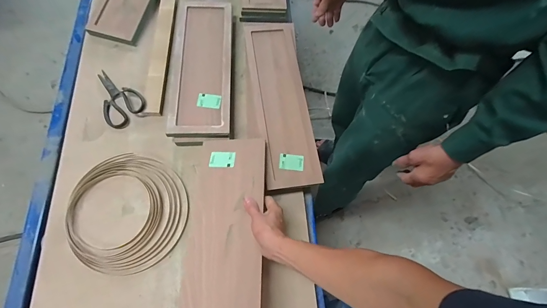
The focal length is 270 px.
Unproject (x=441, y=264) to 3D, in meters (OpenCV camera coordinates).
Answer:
(0.767, 0.503, 1.244)

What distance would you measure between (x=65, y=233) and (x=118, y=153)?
0.21m

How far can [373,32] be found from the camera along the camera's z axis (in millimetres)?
605

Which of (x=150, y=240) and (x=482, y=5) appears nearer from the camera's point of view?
(x=482, y=5)

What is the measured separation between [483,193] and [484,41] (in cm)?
130.3

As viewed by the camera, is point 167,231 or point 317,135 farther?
point 317,135

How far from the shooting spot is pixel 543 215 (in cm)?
138.1

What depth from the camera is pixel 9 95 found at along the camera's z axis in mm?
1478

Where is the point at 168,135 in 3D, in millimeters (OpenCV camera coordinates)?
(-270, -48, 697)

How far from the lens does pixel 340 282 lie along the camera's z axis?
39.8cm

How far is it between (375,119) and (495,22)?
0.907 ft

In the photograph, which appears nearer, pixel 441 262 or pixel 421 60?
pixel 421 60

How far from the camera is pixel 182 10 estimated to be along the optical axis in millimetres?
850

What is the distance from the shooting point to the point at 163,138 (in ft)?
2.37

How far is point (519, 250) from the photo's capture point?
50.80 inches

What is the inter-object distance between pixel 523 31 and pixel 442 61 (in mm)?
109

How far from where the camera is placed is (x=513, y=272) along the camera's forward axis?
1.27m

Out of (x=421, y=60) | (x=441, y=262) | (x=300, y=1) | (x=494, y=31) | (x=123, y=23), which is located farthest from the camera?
(x=300, y=1)

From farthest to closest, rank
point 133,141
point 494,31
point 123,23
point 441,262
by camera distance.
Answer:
point 441,262 > point 123,23 > point 133,141 > point 494,31

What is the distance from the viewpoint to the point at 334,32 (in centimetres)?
176.8

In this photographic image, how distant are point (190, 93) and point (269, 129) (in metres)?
0.24

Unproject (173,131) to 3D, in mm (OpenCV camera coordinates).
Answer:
(-251, -55, 681)

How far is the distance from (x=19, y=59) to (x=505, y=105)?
2.18m
